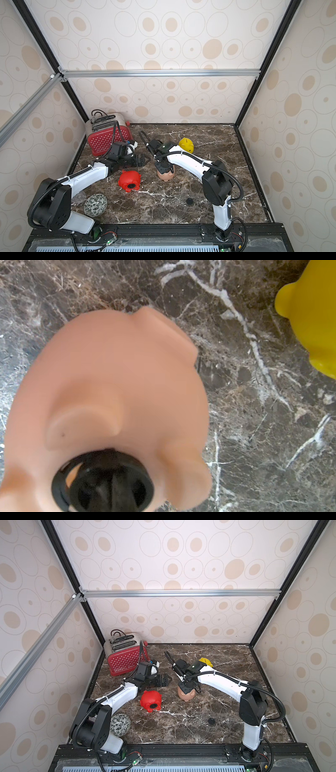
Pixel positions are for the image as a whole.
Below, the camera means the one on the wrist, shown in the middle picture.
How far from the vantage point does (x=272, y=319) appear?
0.754ft

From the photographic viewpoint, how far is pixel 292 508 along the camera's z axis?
0.326m

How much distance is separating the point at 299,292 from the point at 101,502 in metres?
0.206

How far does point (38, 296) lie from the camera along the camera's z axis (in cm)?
14.1

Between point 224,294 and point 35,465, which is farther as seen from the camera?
point 224,294

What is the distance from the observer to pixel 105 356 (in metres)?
0.090

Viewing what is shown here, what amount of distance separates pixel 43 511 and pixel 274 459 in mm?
255

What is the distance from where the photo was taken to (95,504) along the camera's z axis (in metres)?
0.075

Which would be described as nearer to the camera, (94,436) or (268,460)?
(94,436)

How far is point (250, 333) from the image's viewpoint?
22.5 centimetres

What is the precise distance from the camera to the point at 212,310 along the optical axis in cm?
20.2

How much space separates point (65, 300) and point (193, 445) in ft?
0.420

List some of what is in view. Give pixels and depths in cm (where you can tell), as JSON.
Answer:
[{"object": "black plug", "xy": [59, 489], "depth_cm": 9.1}, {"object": "peach-pink piggy bank", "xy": [104, 381]}]

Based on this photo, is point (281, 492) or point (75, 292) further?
point (281, 492)

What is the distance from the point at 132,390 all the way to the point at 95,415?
1.9 cm

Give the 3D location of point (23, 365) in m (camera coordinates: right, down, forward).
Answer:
(-0.112, -0.014, 0.151)

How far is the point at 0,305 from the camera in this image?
0.132 m

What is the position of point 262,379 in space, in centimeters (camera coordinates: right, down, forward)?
(8.7, -0.8, 24.7)
